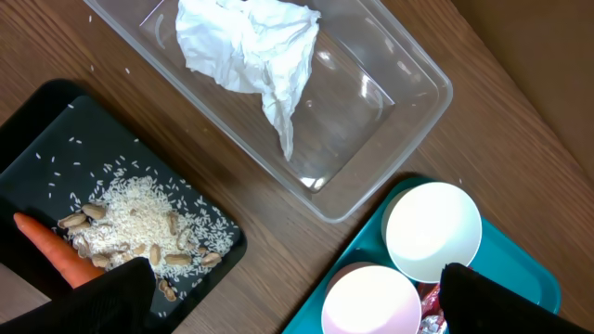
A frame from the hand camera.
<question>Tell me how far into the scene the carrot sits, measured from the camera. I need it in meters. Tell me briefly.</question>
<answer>Roughly 0.326 m.</answer>
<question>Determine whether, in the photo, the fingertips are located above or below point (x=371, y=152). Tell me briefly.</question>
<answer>In the photo, the fingertips are below point (x=371, y=152).</answer>
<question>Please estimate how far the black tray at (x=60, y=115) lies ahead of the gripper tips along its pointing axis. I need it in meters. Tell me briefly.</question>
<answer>0.256 m in the pointing direction.</answer>
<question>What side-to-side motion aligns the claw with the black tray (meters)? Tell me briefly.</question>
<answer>Something like 0.268 m to the left.</answer>
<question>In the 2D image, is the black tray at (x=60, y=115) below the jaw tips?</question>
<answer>No.</answer>
